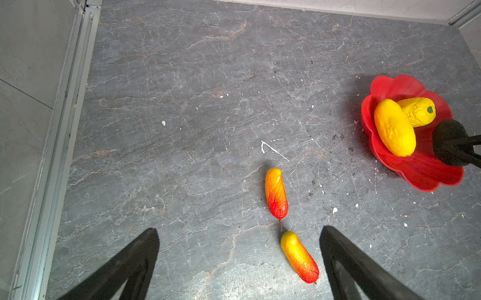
Measured in real life, the narrower of the yellow fruit @ <393, 124> and the orange-red fruit @ <276, 197> is the orange-red fruit.
The orange-red fruit @ <276, 197> is the target; the vertical direction the yellow fruit @ <393, 124> needs to travel in the image is down.
Taking the fruit bowl @ <421, 169> as reference, the orange-red fruit @ <276, 197> appears on the left side in the photo.
